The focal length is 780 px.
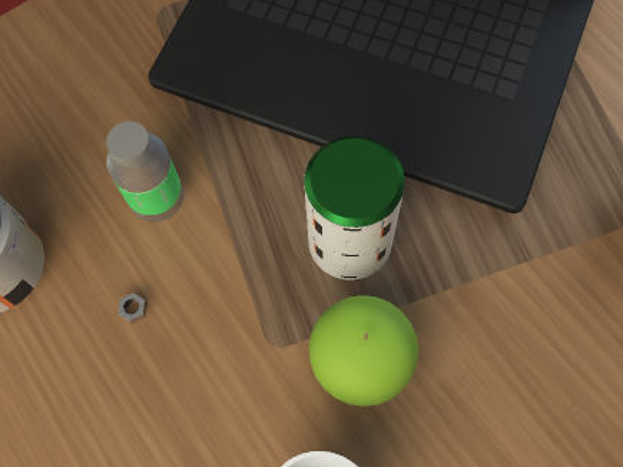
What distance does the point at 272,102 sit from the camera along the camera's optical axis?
2.153 feet

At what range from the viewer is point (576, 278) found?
1.996 ft

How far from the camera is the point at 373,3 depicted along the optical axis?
2.260 ft

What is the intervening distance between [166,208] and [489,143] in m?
0.267

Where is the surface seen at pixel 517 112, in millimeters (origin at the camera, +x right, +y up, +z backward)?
(171, 101, -648)

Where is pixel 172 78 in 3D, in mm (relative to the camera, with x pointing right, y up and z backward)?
(-120, 134, -667)

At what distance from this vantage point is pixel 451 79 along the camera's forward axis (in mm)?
659

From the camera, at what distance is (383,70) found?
665 mm

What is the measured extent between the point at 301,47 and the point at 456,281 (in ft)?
0.794

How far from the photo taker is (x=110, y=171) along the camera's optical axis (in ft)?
1.868

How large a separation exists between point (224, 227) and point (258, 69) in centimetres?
14.4

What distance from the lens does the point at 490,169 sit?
63.0 cm

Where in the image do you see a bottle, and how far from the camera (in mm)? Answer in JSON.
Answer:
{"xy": [143, 172], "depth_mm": 562}

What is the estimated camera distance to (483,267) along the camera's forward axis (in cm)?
61.3
